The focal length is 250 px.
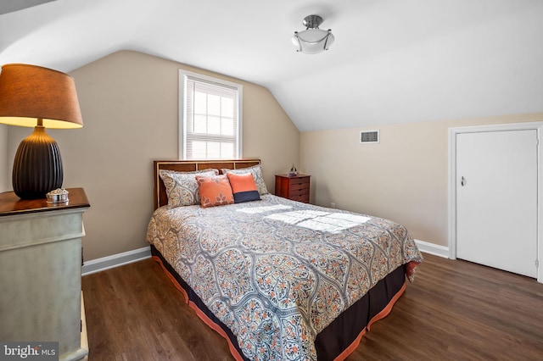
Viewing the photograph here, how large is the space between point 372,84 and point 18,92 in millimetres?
3301

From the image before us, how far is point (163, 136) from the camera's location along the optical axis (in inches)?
121

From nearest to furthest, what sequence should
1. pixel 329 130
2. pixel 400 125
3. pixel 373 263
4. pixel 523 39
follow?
pixel 373 263, pixel 523 39, pixel 400 125, pixel 329 130

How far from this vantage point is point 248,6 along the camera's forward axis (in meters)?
1.92

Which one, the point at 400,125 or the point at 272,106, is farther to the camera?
the point at 272,106

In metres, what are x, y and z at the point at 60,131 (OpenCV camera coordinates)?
(-2.07, -0.48, 2.41)

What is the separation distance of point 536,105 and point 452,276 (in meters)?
1.91

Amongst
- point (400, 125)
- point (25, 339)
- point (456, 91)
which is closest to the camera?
point (25, 339)

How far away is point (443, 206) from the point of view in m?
3.08

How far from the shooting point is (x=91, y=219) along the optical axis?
2.62m

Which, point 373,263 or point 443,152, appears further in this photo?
point 443,152

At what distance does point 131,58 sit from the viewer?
281cm

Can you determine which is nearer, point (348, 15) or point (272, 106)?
point (348, 15)

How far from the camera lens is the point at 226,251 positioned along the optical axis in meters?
1.63

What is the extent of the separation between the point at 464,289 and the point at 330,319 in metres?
1.82

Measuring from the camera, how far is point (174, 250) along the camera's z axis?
2.25 metres

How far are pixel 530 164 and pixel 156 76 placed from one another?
13.9 ft

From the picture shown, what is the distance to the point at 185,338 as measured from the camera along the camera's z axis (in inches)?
66.3

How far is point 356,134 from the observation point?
3.92m

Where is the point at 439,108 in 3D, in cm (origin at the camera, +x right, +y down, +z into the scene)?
(203, -87, 298)

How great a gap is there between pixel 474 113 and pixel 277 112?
9.06ft

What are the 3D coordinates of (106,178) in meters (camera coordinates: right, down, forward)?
(-1.80, -0.02, 2.68)

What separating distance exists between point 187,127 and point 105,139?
0.95 meters
